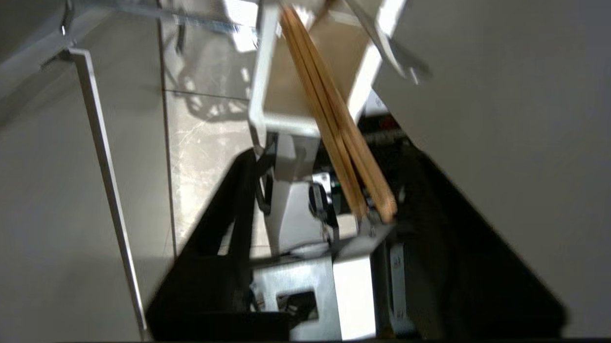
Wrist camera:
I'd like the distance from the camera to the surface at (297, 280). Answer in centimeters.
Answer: 41.7 centimeters
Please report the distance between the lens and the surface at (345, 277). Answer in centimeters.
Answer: 41.5 centimeters
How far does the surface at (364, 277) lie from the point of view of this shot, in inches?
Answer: 16.5 inches
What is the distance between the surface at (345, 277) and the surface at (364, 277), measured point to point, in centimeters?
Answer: 2.6 centimeters
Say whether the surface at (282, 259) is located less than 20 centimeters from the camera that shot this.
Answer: no
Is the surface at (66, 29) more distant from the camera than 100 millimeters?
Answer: yes
